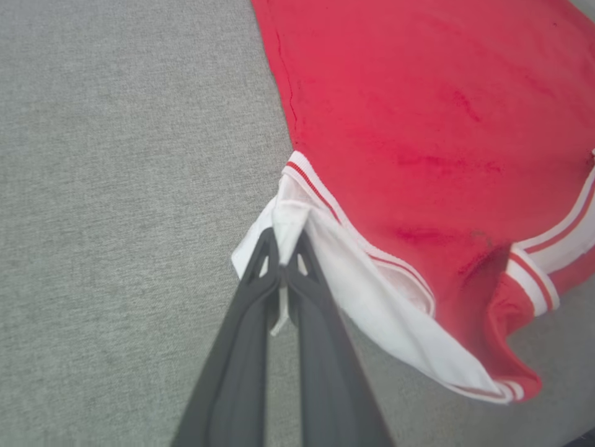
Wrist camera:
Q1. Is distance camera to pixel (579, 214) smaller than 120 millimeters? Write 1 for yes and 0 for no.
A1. 0

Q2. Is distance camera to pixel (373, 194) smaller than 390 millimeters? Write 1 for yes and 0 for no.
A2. 1

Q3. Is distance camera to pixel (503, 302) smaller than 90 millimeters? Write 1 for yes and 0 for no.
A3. 0

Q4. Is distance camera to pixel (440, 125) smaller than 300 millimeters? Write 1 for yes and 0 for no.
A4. 1

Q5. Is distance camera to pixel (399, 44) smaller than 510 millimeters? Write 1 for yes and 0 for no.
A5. 1

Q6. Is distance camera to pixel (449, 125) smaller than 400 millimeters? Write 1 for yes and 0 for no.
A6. 1

